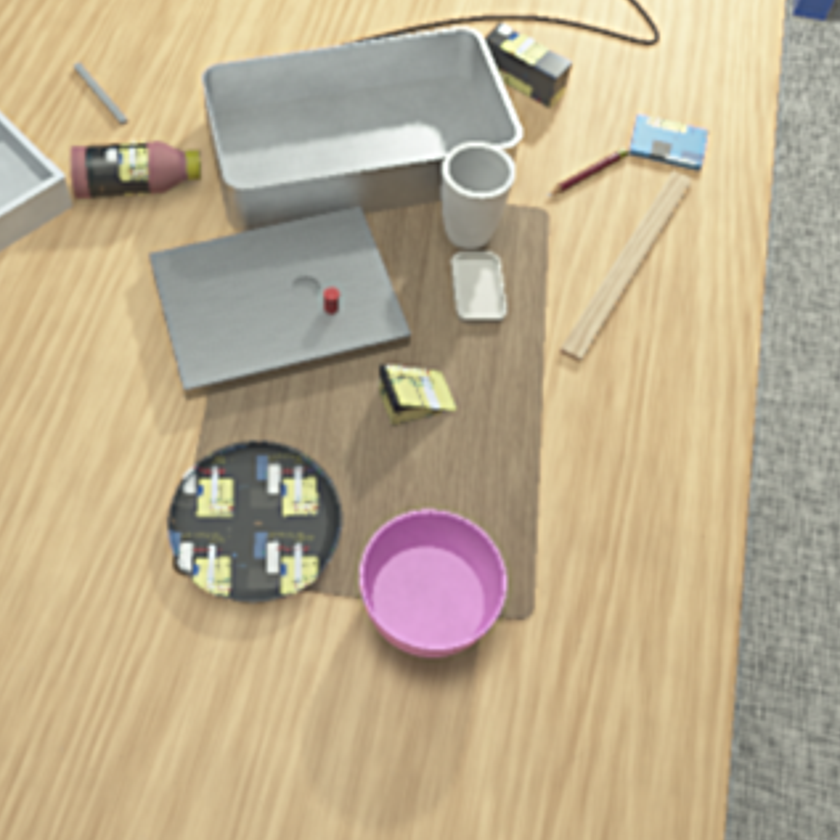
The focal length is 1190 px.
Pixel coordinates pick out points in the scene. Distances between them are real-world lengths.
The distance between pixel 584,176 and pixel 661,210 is 84 mm.
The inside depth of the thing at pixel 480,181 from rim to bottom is 84 mm.
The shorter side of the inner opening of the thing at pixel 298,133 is 164 mm.
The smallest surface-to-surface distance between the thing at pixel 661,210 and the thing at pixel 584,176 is 48 mm.
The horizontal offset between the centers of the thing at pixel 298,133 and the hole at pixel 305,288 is 197 mm.
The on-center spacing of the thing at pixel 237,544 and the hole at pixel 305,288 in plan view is 232 mm.
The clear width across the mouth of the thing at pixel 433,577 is 110 mm.
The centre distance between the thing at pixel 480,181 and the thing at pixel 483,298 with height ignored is 73 mm.
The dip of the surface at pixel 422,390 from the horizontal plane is 34 degrees.
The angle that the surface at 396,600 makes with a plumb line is 90 degrees.
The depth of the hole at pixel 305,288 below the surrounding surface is 5 mm.
